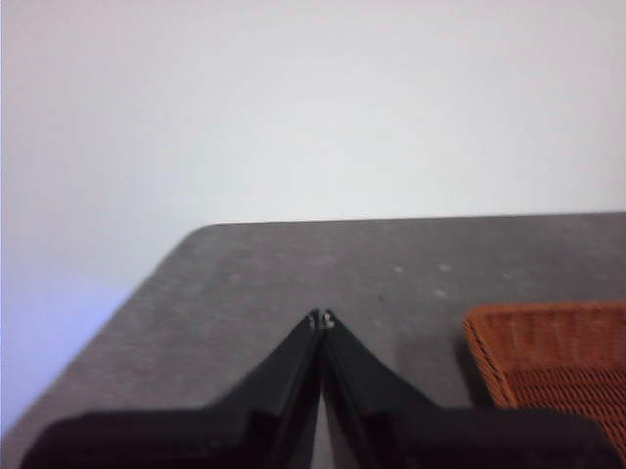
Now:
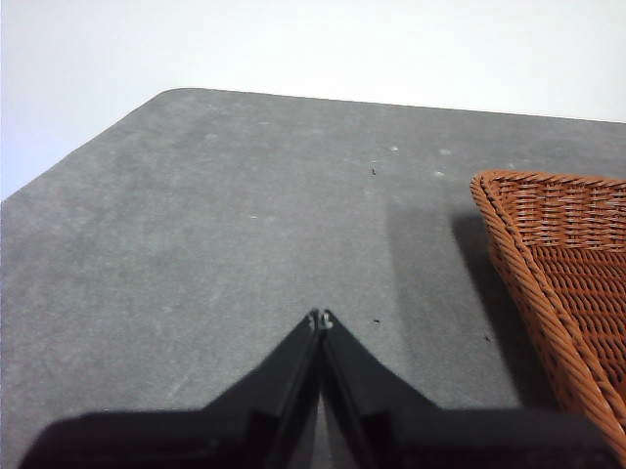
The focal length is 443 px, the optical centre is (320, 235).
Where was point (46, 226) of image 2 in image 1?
[101, 392]
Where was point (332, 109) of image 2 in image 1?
[340, 232]
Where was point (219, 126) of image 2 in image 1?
[241, 263]
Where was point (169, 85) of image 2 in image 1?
[194, 223]
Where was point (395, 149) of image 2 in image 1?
[399, 269]
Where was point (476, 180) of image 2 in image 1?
[467, 320]
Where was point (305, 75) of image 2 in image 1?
[313, 204]
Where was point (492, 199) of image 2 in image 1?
[480, 340]
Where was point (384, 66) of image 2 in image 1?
[382, 189]
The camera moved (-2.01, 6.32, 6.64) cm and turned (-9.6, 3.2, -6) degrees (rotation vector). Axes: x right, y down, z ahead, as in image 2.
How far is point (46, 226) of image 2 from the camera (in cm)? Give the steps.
Match in image 1: (101, 392)
Lens distortion: small
With the camera's turn undone = (101, 392) rotated by (9.6, -3.2, 6) degrees = (67, 292)
Shift in y = 292 − 226 = 66 px
Pixels from centre = 292 − 235 = 57 px
Depth = (focal length × move down − pixels from centre × move ahead) ÷ shift = (443 × 6.32 − 57 × 6.64) ÷ 66 = (2799.76 − 378.48) ÷ 66 = 2421.28 ÷ 66 = 36.7 cm
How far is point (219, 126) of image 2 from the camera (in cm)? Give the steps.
Match in image 1: (241, 263)
Lens distortion: small
With the camera's turn undone = (241, 263) rotated by (9.6, -3.2, 6) degrees = (216, 179)
Shift in y = 179 − 126 = 53 px
Pixels from centre = 179 − 235 = -56 px
Depth = (focal length × move down − pixels from centre × move ahead) ÷ shift = (443 × 6.32 − (-56) × 6.64) ÷ 53 = (2799.76 − (-371.84)) ÷ 53 = 3171.6 ÷ 53 = 59.8 cm
